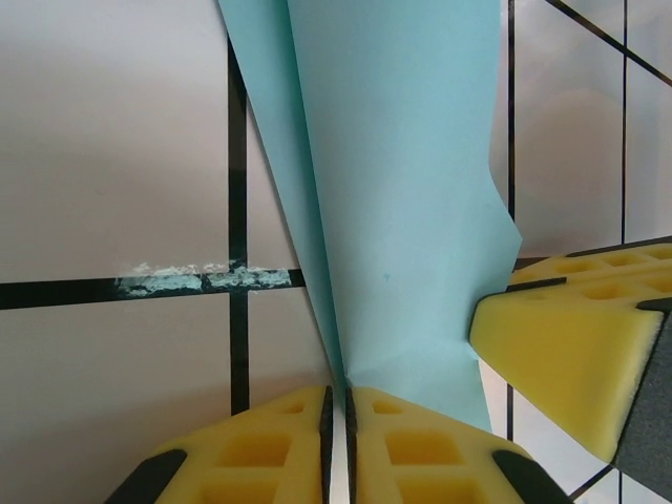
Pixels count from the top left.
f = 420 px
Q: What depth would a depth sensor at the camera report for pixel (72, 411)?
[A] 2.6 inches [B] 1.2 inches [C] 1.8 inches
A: A
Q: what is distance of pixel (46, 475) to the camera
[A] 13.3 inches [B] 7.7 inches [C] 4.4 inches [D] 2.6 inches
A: D
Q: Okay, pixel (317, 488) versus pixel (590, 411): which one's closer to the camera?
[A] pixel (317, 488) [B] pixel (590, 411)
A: A
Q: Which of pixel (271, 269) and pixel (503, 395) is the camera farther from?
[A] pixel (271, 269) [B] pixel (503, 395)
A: B
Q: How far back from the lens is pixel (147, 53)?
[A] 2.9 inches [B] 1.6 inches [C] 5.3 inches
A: A
